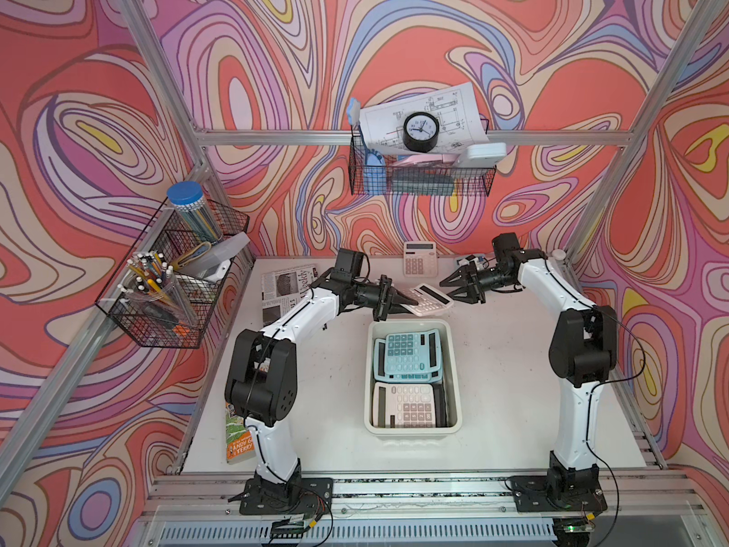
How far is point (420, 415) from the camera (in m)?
0.784
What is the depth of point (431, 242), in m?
1.220
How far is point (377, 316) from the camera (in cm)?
77.3
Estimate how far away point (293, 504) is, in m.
0.672
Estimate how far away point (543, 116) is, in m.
0.892
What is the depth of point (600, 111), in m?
0.887
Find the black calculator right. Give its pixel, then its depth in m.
(439, 395), 0.813 m
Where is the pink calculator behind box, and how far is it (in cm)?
(394, 404), 79.8 cm
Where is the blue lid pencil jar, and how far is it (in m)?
(187, 196), 0.702 m
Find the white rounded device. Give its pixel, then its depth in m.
(476, 152), 0.719 m
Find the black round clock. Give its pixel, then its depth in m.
(421, 128), 0.799 m
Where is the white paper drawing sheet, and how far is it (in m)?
(456, 110), 0.844 m
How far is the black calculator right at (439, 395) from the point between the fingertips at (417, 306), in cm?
22.5
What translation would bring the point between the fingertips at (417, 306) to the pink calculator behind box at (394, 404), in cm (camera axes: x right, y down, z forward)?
-5.4, 23.4, -1.5
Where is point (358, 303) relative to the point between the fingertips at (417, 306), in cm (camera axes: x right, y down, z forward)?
-13.9, -0.9, -4.2
